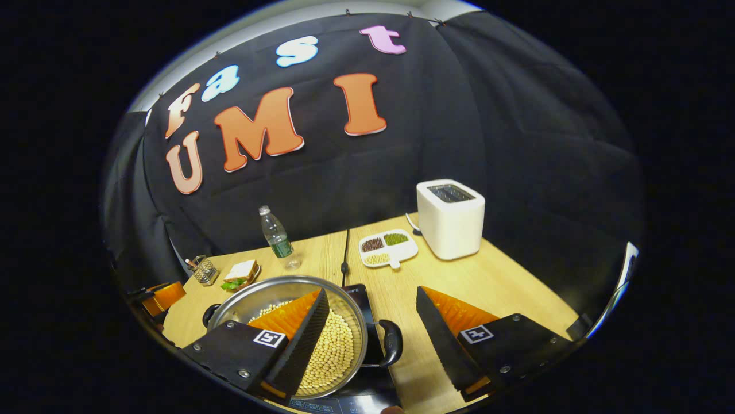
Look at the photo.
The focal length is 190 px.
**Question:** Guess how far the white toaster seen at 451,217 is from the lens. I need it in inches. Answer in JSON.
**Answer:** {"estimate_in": 14.1}

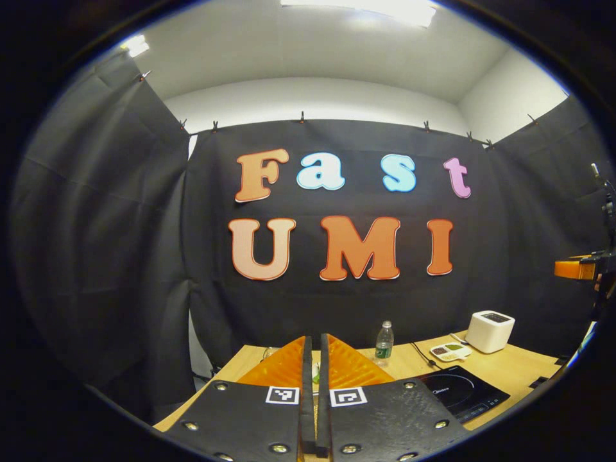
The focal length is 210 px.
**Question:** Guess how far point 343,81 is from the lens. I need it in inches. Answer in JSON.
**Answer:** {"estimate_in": 48.4}

